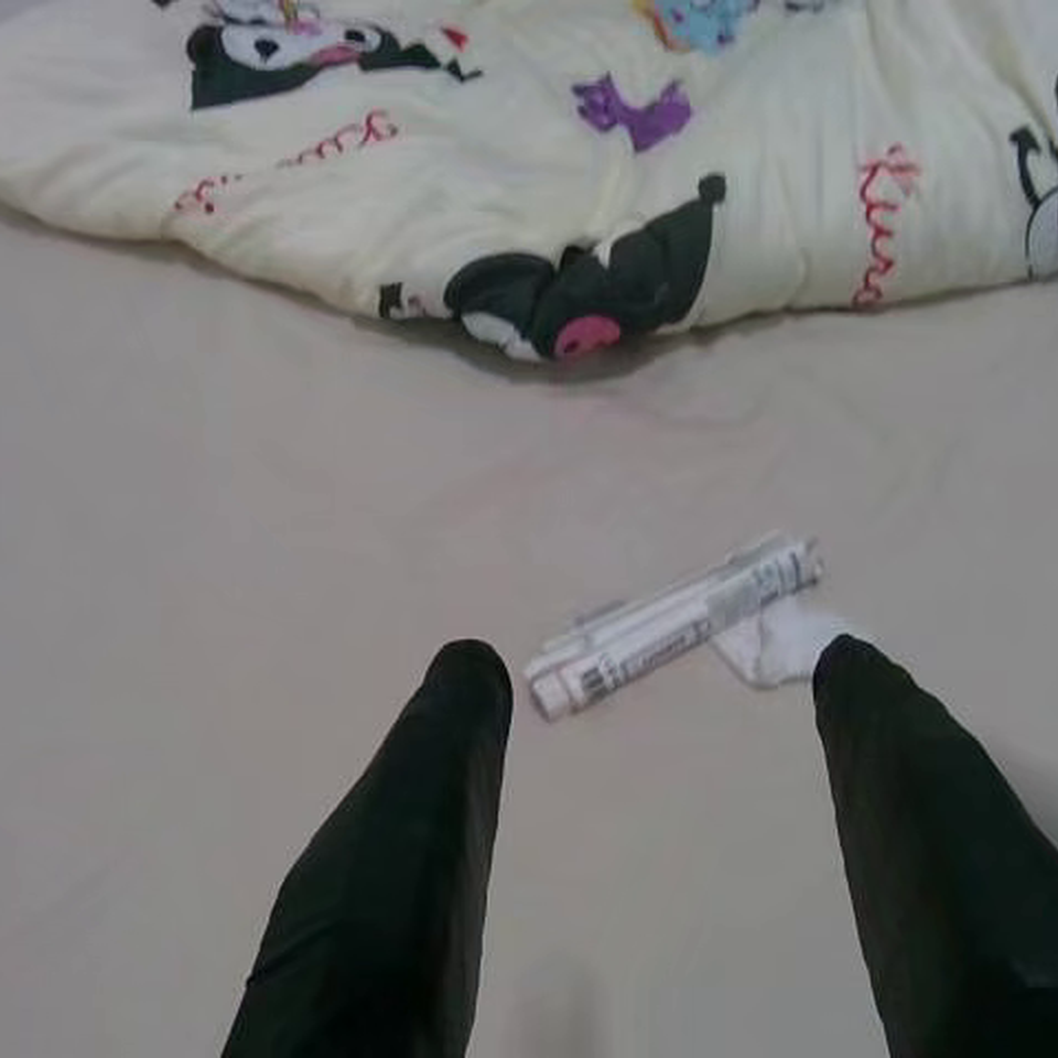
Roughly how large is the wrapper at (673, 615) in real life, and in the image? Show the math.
Physical size ≈ 14.2 cm
Edge pixels: (529, 692), (805, 545)
Apparent size = √((805 − 529)² + (692 − 545)²) = 313 px
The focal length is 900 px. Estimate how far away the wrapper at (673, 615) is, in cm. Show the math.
Distance from the camera = focal length × physical size / apparent size = 900 × 14.2 / 313 = 40.8 cm
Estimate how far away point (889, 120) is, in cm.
51.6
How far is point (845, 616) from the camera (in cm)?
40.7
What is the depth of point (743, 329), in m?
0.524
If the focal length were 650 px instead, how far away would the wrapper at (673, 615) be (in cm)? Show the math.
Distance from the camera = focal length × physical size / apparent size = 650 × 14.2 / 313 = 29.5 cm
